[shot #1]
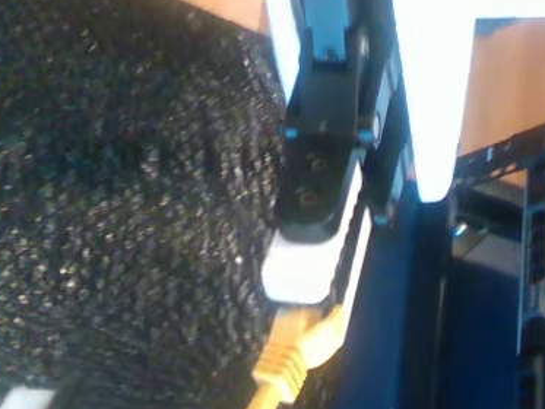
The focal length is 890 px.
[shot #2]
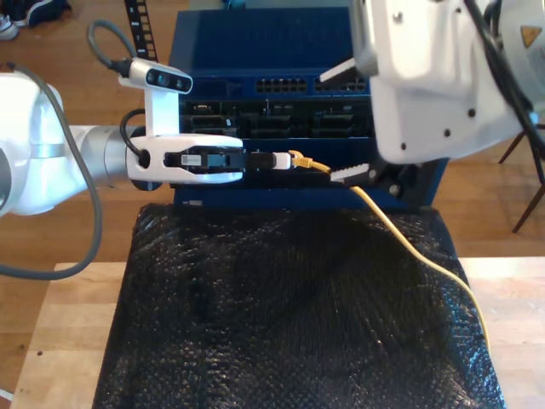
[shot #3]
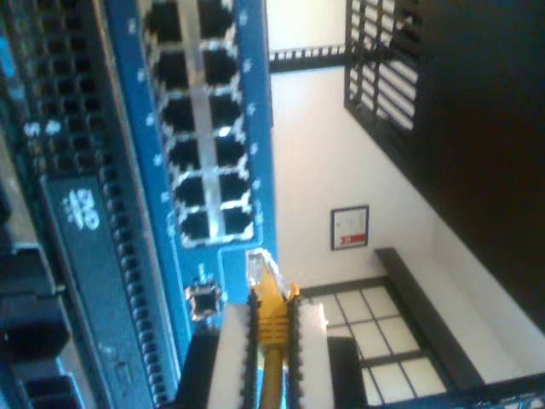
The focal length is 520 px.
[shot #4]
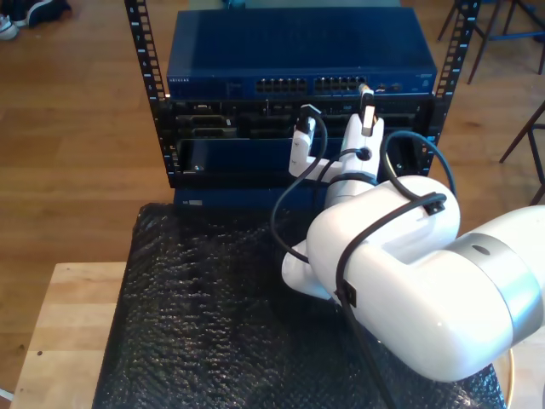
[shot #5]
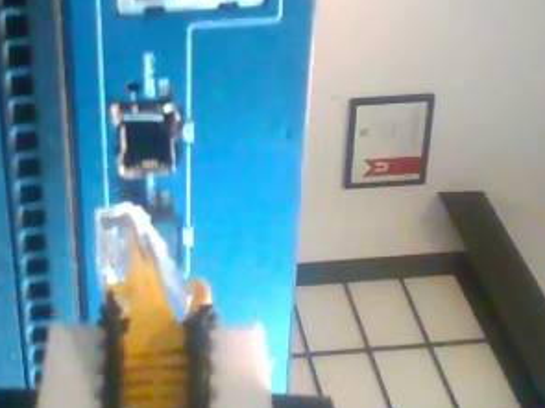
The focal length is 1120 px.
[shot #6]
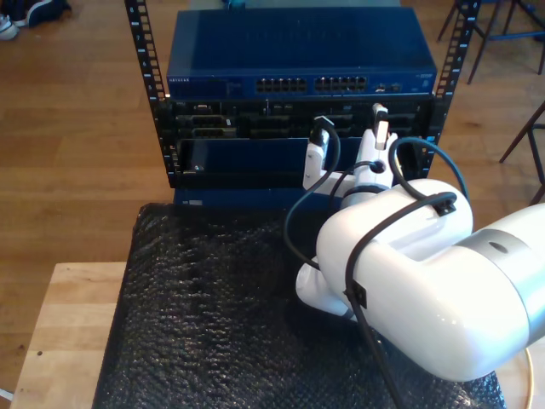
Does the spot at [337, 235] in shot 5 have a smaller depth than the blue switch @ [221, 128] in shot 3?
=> No
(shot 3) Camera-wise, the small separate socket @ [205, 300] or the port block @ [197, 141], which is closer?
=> The port block
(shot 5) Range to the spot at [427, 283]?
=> 2978 mm
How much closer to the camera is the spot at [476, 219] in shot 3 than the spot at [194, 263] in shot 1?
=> 235 mm
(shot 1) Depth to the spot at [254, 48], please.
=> 622 mm
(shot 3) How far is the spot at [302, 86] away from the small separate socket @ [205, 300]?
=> 2307 mm
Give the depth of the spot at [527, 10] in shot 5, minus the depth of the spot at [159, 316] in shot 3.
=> 2495 mm
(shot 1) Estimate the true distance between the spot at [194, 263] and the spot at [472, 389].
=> 232 mm
